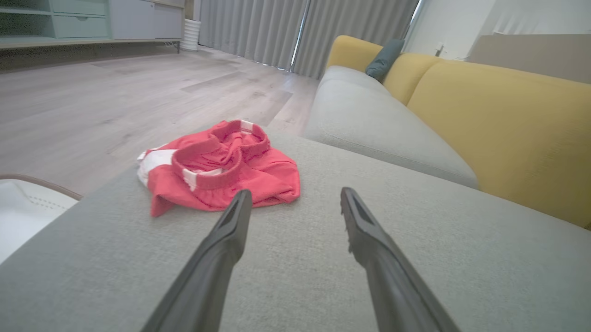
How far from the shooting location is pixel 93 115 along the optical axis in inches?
41.88

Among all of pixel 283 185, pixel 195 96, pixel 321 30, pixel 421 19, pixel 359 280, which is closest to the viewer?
pixel 359 280

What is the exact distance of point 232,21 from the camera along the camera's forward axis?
336.4cm

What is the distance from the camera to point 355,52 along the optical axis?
2.535 m

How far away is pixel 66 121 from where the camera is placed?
96.7cm

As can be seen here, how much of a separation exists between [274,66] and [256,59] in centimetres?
29.7

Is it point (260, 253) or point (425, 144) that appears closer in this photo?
point (260, 253)

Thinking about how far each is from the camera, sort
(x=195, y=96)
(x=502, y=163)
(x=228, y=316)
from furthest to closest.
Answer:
(x=195, y=96)
(x=502, y=163)
(x=228, y=316)

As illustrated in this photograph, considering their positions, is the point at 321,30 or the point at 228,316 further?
the point at 321,30

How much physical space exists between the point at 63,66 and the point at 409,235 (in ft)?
7.589

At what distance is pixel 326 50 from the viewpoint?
135.06 inches

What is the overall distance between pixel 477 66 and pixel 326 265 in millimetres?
1299

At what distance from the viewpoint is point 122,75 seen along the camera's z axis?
1606mm

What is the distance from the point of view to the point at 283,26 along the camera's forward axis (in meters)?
3.332

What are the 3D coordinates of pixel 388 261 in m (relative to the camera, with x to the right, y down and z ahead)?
(0.028, 0.026, 0.068)

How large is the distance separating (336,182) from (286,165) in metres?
0.087

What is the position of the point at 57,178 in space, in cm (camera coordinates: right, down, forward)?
(-77.1, 0.9, 69.3)

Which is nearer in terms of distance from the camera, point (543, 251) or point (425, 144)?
point (543, 251)

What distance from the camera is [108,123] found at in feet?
3.388

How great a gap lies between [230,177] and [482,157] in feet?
2.871

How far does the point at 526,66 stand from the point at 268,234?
60.94 inches

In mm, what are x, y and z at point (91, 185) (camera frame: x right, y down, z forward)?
(-658, 31, 702)

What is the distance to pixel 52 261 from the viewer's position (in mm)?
182
